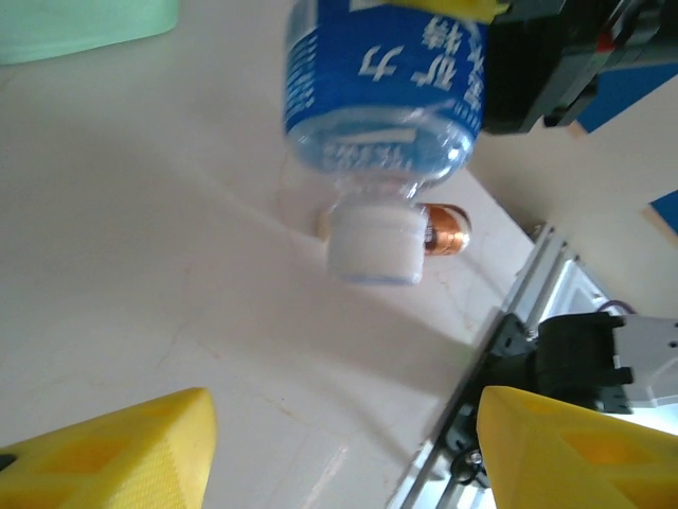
In 'the green bottle at (38, 29) is ___ the camera than the blue label at (356, 52)', which phrase, farther from or closer to, would make the sentence wrong? Answer: Closer to.
Packing a shelf left to right in the order shown in the photo, does the green bottle at (38, 29) go in after or before the blue label at (356, 52)? Answer: Before.
Suppose a check flags an error unless the green bottle at (38, 29) sits left of the gripper from the camera's view. Would the check pass? Answer: Yes.
A laser rangefinder at the camera fires one pulse that strikes both the blue label at (356, 52) and the green bottle at (38, 29). Does the reflection off the blue label at (356, 52) come back earlier? Answer: Yes.
